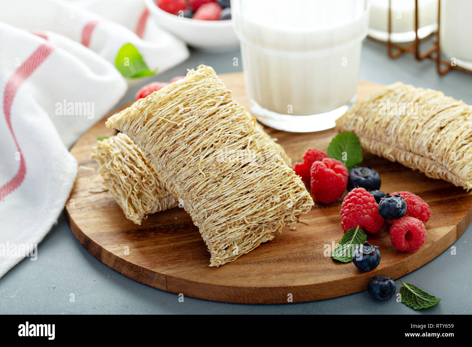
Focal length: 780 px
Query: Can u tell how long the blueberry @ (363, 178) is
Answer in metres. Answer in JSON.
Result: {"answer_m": 0.017}
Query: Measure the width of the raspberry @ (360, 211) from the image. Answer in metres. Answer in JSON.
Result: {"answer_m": 0.020}
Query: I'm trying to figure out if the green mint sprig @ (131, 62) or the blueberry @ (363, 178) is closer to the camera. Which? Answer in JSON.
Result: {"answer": "blueberry"}
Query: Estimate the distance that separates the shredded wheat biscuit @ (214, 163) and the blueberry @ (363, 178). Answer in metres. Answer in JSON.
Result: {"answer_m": 0.082}
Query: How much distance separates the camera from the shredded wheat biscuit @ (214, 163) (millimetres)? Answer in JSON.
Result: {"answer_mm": 360}
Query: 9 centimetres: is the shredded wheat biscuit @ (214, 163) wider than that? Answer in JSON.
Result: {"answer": false}
